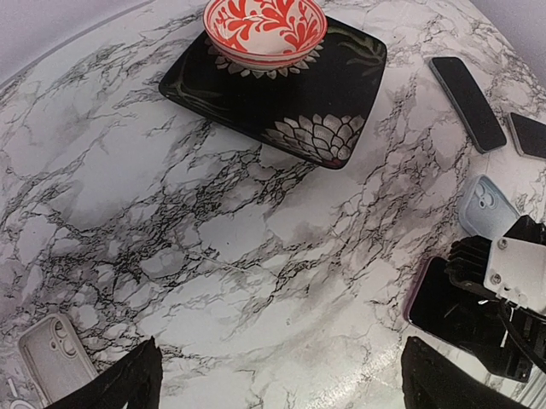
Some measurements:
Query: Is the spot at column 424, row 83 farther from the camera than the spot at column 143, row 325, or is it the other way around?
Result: spot at column 424, row 83
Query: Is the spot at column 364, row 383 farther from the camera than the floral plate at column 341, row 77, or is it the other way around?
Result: floral plate at column 341, row 77
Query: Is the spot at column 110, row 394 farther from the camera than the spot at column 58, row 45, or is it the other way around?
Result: spot at column 58, row 45
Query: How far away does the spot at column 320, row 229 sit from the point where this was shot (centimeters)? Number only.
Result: 24.9
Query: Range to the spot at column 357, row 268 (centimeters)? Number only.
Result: 24.4
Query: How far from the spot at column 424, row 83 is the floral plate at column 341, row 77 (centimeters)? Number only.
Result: 12.4
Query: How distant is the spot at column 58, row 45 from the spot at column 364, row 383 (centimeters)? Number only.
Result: 54.4
